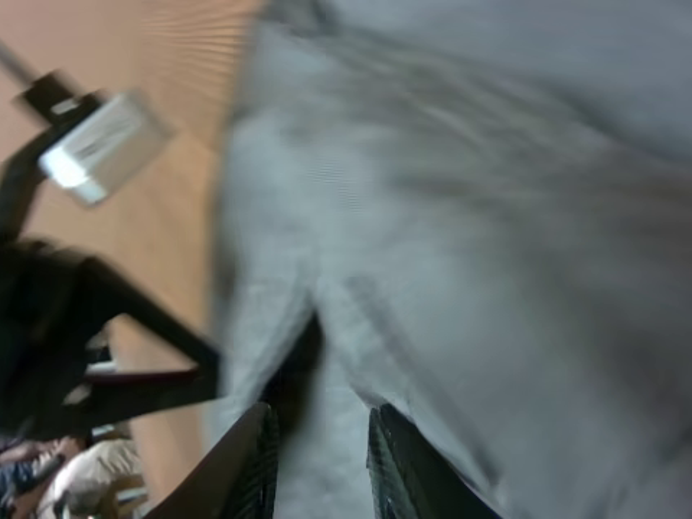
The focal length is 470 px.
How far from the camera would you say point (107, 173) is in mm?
166

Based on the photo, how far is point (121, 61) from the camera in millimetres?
642

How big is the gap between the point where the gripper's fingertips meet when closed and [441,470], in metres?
0.035

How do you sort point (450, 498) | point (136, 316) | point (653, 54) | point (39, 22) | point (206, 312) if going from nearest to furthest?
point (450, 498), point (653, 54), point (136, 316), point (206, 312), point (39, 22)

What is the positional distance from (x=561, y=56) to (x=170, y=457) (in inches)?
18.40

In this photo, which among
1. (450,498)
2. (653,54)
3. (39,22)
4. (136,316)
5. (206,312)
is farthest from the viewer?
(39,22)

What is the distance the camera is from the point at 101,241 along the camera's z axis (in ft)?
2.603

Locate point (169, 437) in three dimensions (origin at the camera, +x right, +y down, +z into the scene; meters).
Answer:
(-0.177, 0.178, 0.458)

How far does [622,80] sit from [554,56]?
2.3 cm

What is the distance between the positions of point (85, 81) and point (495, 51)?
2.135ft

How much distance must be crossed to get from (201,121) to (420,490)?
1.315ft

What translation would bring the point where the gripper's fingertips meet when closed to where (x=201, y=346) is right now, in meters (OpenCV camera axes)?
(-0.056, 0.002, 0.099)

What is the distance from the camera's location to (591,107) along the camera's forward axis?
0.135m

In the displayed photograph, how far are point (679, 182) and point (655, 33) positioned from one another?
0.040 meters

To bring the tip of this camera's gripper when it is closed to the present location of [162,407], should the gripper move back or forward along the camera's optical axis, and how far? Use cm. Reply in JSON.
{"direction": "forward", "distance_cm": 9.3}

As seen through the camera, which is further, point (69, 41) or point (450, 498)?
point (69, 41)

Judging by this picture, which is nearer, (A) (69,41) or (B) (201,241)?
(B) (201,241)

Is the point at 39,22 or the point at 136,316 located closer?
the point at 136,316

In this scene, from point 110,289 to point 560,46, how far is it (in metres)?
0.170

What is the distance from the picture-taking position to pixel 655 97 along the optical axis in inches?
4.82

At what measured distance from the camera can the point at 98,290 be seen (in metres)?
0.164

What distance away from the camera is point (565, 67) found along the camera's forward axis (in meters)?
0.141

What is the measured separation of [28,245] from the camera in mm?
154

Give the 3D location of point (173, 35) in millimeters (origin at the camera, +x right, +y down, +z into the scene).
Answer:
(-183, -238, 484)

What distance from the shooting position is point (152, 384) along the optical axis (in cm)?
18.7

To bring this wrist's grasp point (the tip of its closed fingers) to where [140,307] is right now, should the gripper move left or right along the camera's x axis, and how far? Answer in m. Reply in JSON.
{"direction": "left", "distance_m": 0.073}

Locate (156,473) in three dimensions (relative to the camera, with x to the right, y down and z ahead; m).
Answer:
(-0.206, 0.233, 0.496)
